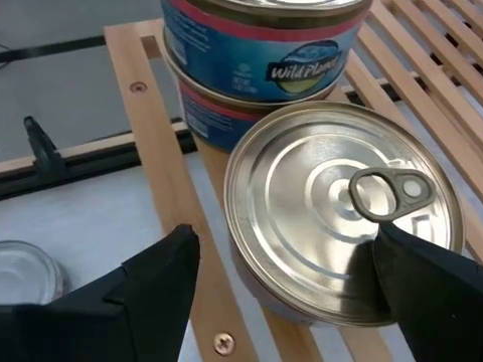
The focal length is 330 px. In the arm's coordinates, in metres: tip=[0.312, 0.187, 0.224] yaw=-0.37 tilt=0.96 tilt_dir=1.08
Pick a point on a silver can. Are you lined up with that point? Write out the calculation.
Silver can: pixel (316, 144)
Where the gripper would land if lowered straight down: (285, 241)
Gap right in the picture ≈ 0.009 m
Gap up in the picture ≈ 0.031 m
Picture right, in the arm's axes = (cos(yaw), sin(yaw)) = (cos(-0.37), sin(-0.37)) = (0.932, -0.362)
Picture up, in the arm's axes = (-sin(yaw), cos(yaw)) = (0.362, 0.932)
Move = gap right × picture right + gap up × picture up = 0.009 × (0.932, -0.362) + 0.031 × (0.362, 0.932) = (0.020, 0.026) m
Target = tip + move = (0.312, 0.187) + (0.020, 0.026) = (0.332, 0.213) m
Length of the move = √(0.020² + 0.026²) = 0.033 m
Lined up (within 0.02 m)? 0.033 ≥ 0.02, so no
